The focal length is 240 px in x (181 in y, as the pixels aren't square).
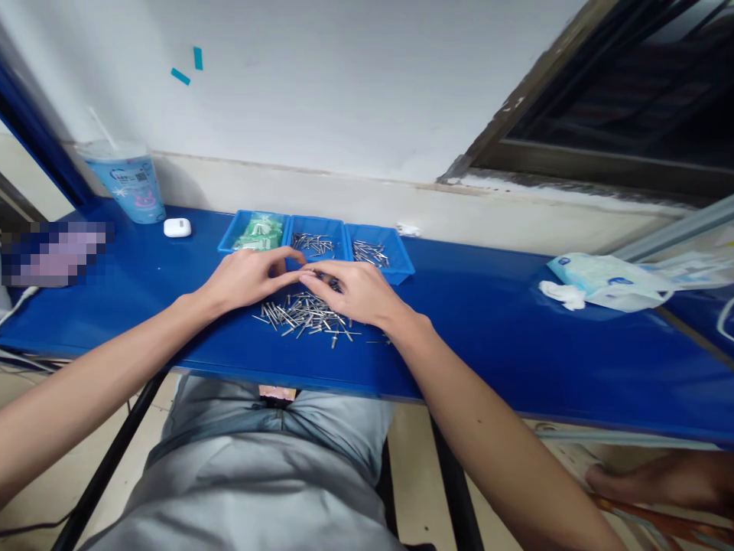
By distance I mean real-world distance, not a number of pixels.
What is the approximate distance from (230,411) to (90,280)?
36.7cm

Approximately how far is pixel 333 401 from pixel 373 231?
16.85 inches

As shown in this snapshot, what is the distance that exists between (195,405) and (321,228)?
46.2cm

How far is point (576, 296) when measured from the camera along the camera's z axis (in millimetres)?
519

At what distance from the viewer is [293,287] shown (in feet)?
1.126

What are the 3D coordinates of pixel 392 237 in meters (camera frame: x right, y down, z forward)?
(0.041, -0.095, 0.478)

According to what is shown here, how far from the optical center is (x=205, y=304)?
226 millimetres

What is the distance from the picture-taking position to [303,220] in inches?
16.94

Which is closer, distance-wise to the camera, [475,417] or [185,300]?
[185,300]

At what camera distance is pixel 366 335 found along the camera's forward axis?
32.6 cm

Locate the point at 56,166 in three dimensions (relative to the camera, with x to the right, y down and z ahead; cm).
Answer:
(-53.4, -25.8, 28.1)

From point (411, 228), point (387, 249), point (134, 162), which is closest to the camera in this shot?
point (134, 162)

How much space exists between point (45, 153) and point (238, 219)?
14.40 inches

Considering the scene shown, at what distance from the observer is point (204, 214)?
42.1cm

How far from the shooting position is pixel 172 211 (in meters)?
0.408

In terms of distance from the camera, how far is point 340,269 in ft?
0.906

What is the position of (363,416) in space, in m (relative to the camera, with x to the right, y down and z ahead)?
(-0.010, 0.334, 0.455)

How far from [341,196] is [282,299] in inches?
11.40

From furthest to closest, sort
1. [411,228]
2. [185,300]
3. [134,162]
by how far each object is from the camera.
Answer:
1. [411,228]
2. [134,162]
3. [185,300]

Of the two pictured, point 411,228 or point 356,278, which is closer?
point 356,278

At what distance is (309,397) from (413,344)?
0.339 meters

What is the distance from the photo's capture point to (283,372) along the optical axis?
273 mm
